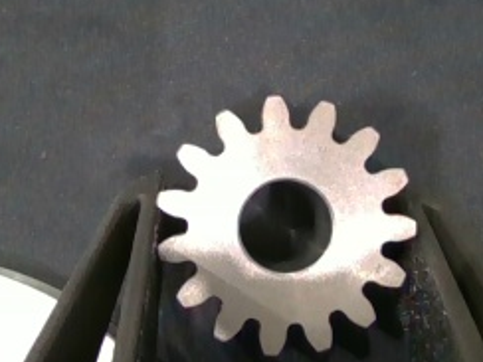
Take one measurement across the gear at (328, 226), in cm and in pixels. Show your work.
Physical span ≈ 3.9 cm
Endpoints: (189, 226), (414, 226)
Span in the image = 414 - 189 = 225 px
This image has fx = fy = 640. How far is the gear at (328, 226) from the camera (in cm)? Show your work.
Depth = focal length * physical span / span in the image = 640 * 3.9 / 225 = 11.1 cm
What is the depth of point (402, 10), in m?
0.126
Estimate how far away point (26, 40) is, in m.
0.128
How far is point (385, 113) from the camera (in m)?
0.127
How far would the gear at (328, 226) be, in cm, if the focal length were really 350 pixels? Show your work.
Depth = focal length * physical span / span in the image = 350 * 3.9 / 225 = 6.1 cm
